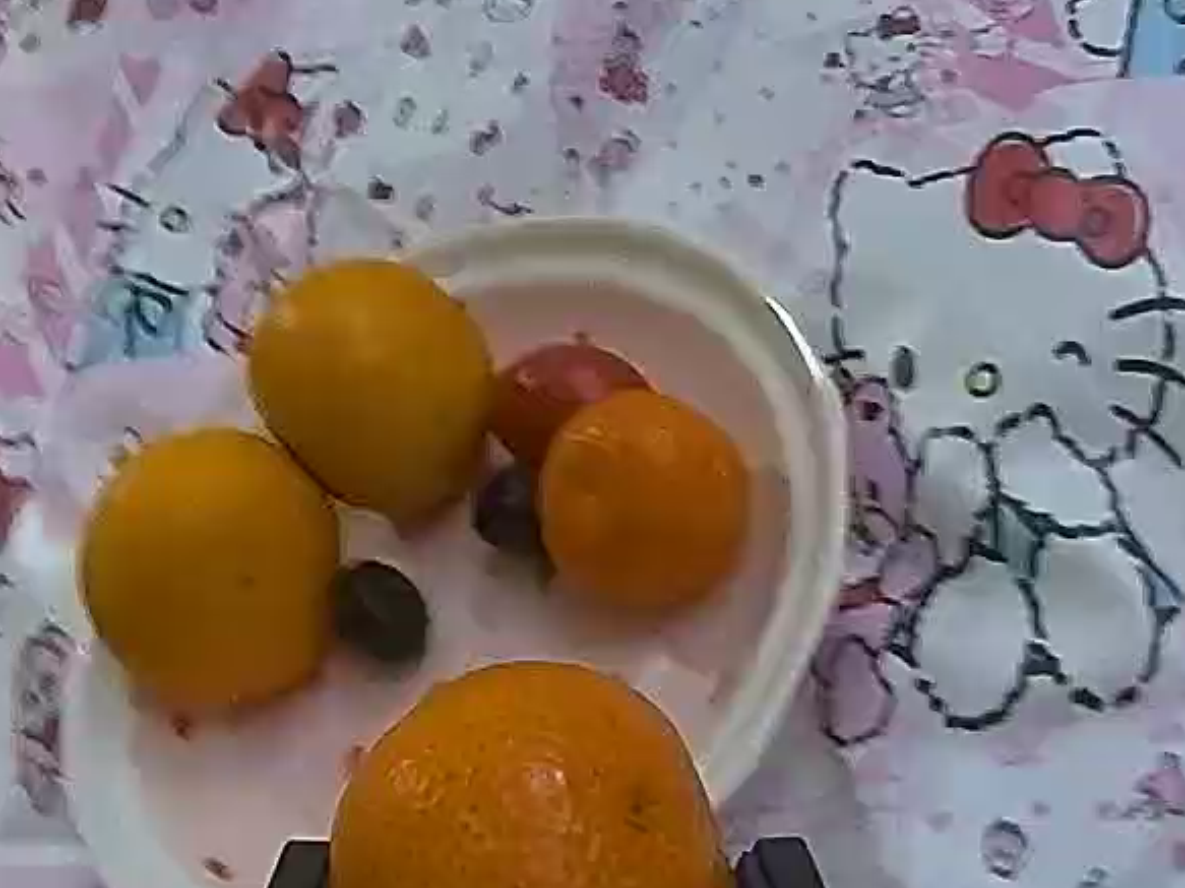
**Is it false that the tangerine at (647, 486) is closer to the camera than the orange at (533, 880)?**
Yes.

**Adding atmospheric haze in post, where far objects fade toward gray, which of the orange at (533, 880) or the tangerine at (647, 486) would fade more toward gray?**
The tangerine.

